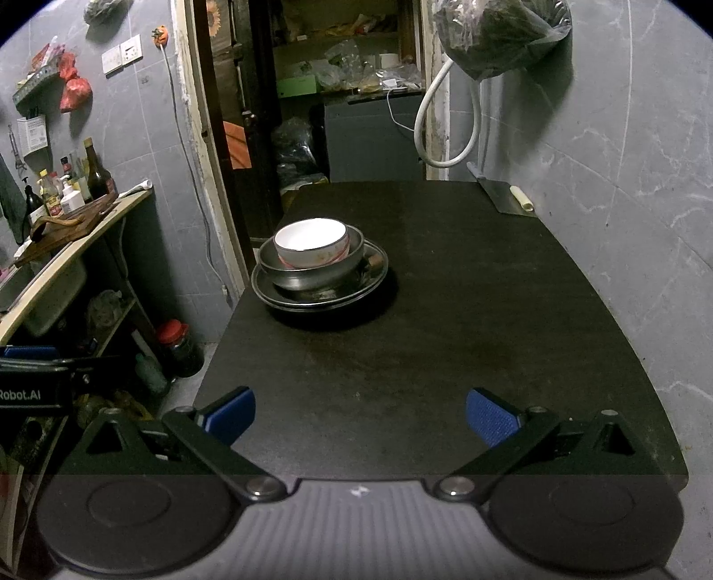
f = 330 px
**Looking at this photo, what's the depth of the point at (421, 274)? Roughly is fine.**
43 cm

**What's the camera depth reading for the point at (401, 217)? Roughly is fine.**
56 cm

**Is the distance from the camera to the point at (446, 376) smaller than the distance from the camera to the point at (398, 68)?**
yes

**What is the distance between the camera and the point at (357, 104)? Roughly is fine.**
113 cm

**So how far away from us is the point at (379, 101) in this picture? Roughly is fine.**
112 cm

